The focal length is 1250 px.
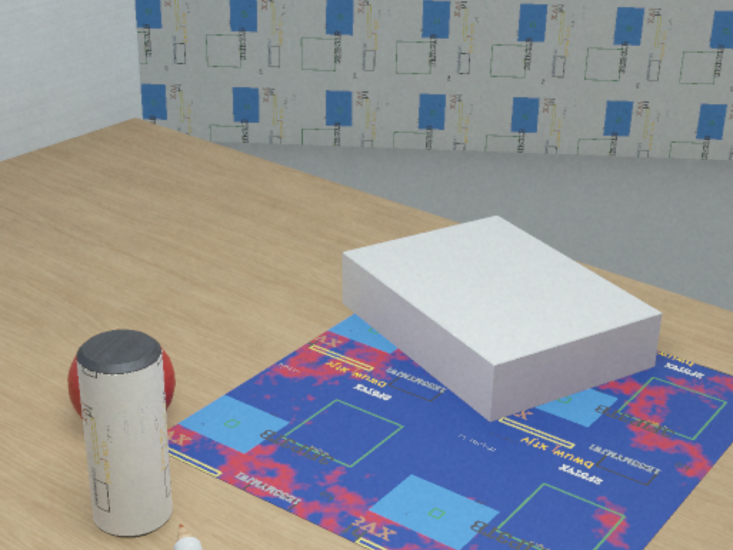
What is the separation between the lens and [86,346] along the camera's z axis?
797 millimetres

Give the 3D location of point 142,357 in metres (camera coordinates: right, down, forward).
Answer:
(-0.140, 0.052, 0.785)

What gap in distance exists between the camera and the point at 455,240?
3.757 ft

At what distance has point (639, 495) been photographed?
2.908 ft

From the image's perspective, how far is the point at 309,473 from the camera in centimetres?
90.4

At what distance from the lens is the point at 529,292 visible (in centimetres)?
105.5

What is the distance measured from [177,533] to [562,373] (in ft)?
1.09

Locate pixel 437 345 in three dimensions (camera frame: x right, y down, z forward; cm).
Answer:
(5.8, 5.7, 101.0)

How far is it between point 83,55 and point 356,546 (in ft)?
2.82

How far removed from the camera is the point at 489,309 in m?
1.02

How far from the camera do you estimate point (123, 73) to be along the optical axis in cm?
155.1

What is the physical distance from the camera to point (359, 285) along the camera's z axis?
1.10 metres
